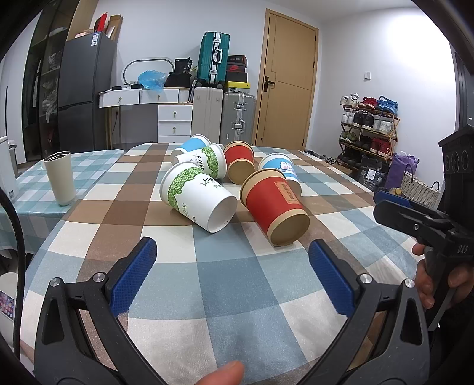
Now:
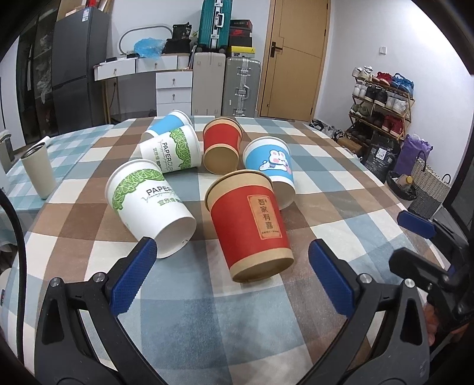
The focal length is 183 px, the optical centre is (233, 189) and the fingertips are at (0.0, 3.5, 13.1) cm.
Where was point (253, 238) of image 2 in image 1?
[282, 204]
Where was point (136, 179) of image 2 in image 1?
[192, 172]
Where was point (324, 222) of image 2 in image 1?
[325, 212]
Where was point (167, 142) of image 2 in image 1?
[200, 155]
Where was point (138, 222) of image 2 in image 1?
[196, 201]
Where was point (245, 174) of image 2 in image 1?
[269, 170]
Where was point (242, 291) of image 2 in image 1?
[276, 252]
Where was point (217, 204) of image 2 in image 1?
[251, 191]
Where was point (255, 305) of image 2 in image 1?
[287, 260]
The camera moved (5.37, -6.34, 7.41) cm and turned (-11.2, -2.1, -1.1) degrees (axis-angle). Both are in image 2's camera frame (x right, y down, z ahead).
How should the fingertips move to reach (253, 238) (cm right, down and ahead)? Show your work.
Same point in image 1: (282, 204)
Lens distortion: small
Without the rotation = (282, 204) rotated by (11.2, 2.1, 1.1) degrees = (289, 169)
Disparity in y = 169 - 238 = -69 px
Pixels from centre = 169 - 189 = -20 px
Depth = (focal length * move down - pixels from centre * move ahead) / disparity = (183 * (-6.34) - (-20) * 7.41) / (-69) = (-1160.22 - (-148.2)) / (-69) = -1012.02 / (-69) = 14.7 cm
Right of the camera ~ 1.7 cm
Down from the camera ~ 4.1 cm
From the fingertips = (right, down, depth) - fingertips = (1.7, 4.1, 14.7) - (0.0, 3.5, 13.1) = (1.7, 0.6, 1.6) cm
Between the fingers? maybe
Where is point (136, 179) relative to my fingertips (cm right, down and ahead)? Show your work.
Same point in image 1: (192, 172)
Lens distortion: too large to triangulate
Depth ~ 17.4 cm
Right of the camera ~ -10.3 cm
Down from the camera ~ -1.0 cm
From the fingertips = (right, down, depth) - fingertips = (-10.3, -1.0, 17.4) - (0.0, 3.5, 13.1) = (-10.3, -4.5, 4.3) cm
Between the fingers? no
